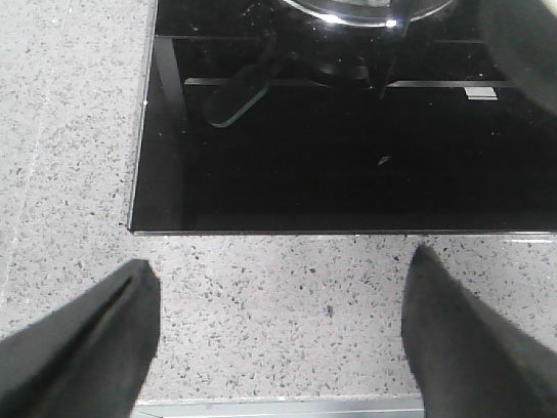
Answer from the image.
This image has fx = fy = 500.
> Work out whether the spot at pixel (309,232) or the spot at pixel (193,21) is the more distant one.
the spot at pixel (193,21)
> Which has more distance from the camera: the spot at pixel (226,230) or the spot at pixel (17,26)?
the spot at pixel (17,26)
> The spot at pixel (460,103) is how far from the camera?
324 mm
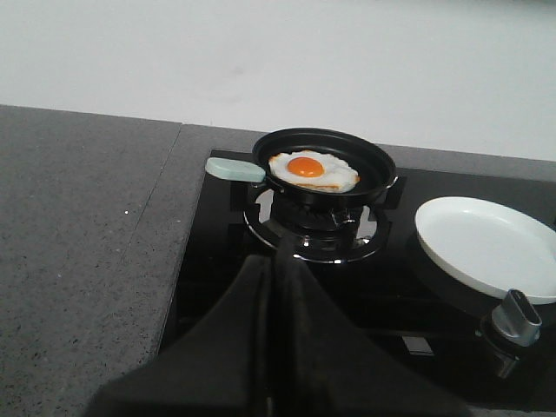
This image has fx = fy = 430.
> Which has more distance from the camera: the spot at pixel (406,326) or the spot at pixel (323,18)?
the spot at pixel (323,18)
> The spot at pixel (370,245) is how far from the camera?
485 mm
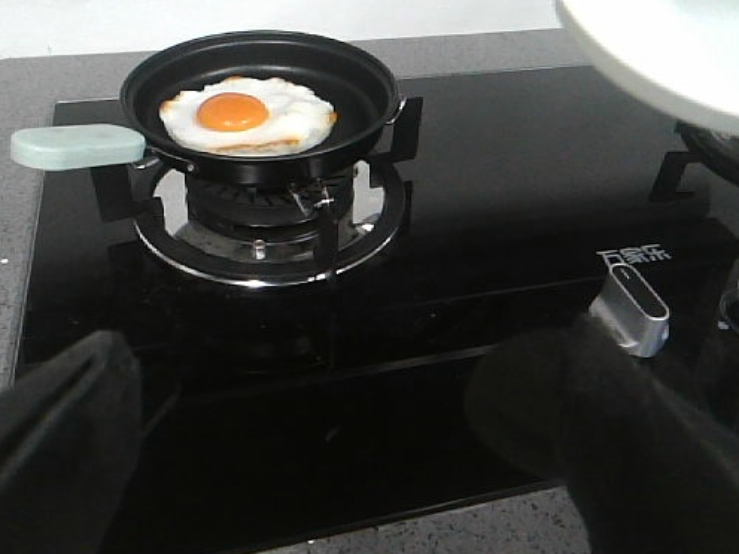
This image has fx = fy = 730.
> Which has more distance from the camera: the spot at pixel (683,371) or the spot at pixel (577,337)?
the spot at pixel (683,371)
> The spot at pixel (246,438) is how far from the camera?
351 mm
